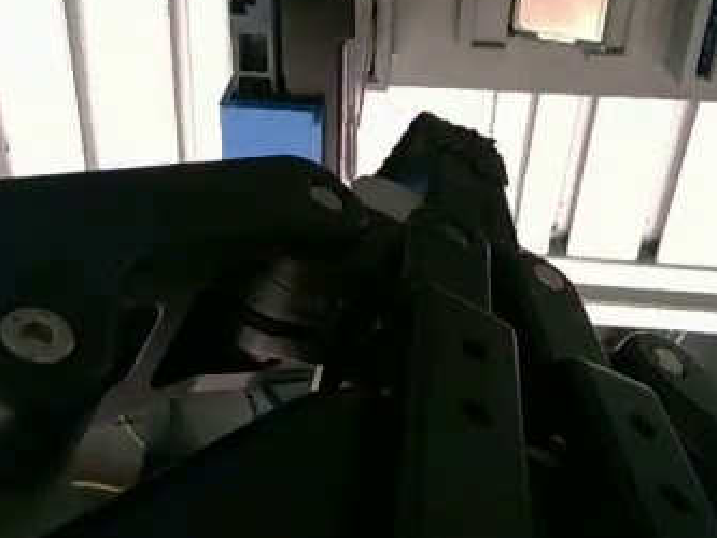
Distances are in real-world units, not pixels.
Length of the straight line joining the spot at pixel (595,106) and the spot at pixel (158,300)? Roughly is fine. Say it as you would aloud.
two hundred seventy-four millimetres
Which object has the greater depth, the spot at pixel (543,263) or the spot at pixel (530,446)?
the spot at pixel (543,263)
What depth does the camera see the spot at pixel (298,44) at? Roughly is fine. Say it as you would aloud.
one hundred sixty-four millimetres
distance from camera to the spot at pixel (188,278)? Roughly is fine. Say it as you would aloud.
ninety-seven millimetres
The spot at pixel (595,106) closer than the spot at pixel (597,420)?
no
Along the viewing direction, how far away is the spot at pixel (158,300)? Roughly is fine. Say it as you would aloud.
ninety-five millimetres
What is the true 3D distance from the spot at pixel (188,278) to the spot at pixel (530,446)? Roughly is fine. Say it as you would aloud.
forty-four millimetres
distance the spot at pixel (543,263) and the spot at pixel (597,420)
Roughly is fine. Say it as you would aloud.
forty-three millimetres
